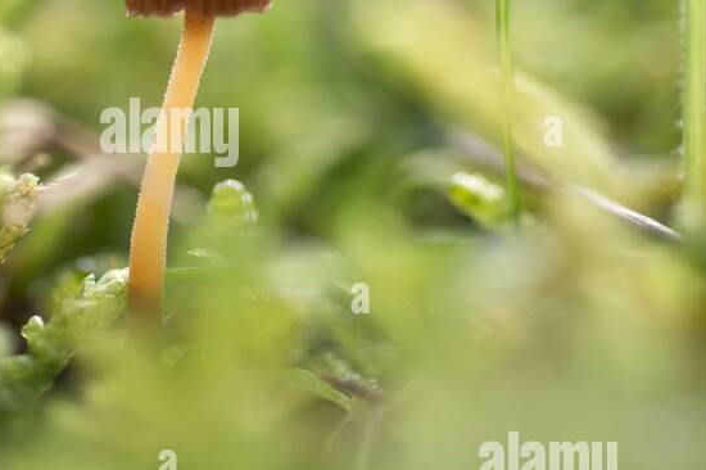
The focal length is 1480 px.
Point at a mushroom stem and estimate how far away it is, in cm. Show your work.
Position in the image: (163, 171)
Endpoints: (136, 311), (197, 13)
Span in the image = √((197 - 136)² + (311 - 13)²) = 304 px
True span ≈ 2.6 cm
Depth = focal length · true span / span in the image = 1480 · 2.6 / 304 = 12.7 cm
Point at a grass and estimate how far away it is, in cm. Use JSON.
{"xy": [503, 4], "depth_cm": 13.0}
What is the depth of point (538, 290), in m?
0.121
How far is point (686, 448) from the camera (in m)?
0.097
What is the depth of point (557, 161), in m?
0.156
